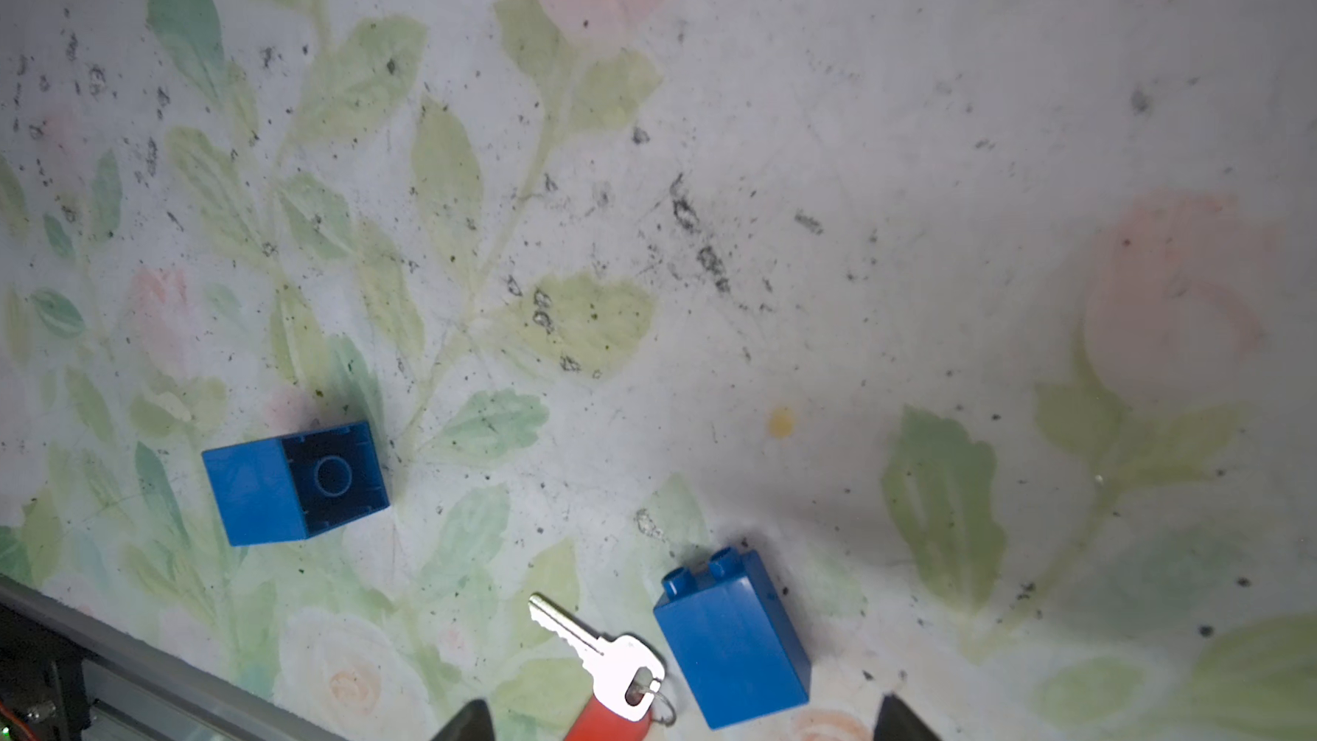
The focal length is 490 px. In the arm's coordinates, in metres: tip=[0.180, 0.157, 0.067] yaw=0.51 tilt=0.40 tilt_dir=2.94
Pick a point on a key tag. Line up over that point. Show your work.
Key tag: pixel (602, 739)
Where the gripper would land: (735, 604)
Error right in the picture ≈ -0.047 m
Error up in the picture ≈ -0.062 m
Picture right, in the arm's axes = (cos(yaw), sin(yaw)) = (cos(0.51), sin(0.51)) = (0.873, 0.488)
Picture up, in the arm's axes = (-sin(yaw), cos(yaw)) = (-0.488, 0.873)
Move = error right * picture right + error up * picture up = -0.047 * (0.873, 0.488) + (-0.062) * (-0.488, 0.873) = (-0.011, -0.077) m
Goal = tip + move = (0.180, 0.157) + (-0.011, -0.077) = (0.169, 0.080) m
Distance to move = sqrt((-0.011)^2 + (-0.077)^2) = 0.078 m
Lined up before moving (within 0.02 m)? 0.078 >= 0.02, so no
